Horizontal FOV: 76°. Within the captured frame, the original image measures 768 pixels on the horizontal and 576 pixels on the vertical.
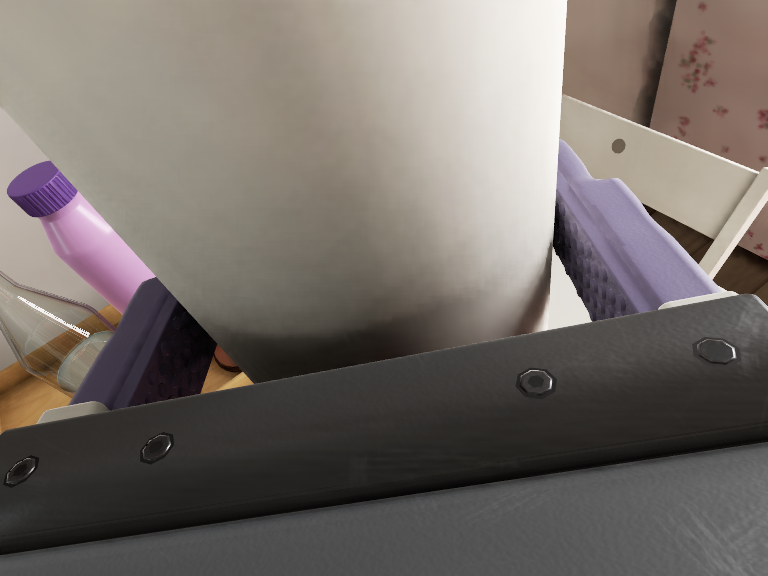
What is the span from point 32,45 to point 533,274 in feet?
0.27

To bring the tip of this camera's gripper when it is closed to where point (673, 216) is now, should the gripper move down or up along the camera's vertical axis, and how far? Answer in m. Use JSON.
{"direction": "up", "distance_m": 0.085}

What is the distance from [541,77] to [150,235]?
5.7cm

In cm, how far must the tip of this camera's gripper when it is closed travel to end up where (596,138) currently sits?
79.5

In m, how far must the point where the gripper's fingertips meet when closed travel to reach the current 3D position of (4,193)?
0.75

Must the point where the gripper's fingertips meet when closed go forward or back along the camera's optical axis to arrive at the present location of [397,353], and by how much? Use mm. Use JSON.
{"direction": "back", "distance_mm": 67}

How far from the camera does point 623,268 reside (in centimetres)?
9.0

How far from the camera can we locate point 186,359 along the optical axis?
0.12m

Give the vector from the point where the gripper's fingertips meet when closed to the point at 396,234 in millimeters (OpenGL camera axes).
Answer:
(5, -18, 87)

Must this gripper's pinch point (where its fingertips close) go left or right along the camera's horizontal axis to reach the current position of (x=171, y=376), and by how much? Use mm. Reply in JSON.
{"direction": "left", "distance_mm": 44}

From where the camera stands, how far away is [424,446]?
0.185 feet

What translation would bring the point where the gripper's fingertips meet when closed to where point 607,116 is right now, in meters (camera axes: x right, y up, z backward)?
(0.369, 0.256, -0.649)

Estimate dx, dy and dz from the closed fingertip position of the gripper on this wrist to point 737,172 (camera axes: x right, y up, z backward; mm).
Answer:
(487, 134, -518)

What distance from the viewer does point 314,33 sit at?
0.04 m

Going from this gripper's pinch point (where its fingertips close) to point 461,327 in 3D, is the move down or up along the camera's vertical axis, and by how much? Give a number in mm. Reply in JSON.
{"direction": "down", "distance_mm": 31}

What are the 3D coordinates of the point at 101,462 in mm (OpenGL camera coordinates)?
(-38, -24, -66)

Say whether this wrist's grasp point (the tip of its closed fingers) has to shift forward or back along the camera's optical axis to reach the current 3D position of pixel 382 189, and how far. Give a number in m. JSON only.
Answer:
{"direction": "back", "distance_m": 0.093}

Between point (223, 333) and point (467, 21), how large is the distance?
64 mm

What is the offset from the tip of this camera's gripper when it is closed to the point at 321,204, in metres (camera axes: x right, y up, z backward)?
(-0.004, -0.015, 0.093)

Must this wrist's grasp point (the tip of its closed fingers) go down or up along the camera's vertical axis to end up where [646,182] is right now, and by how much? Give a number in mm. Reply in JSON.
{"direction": "up", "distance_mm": 142}
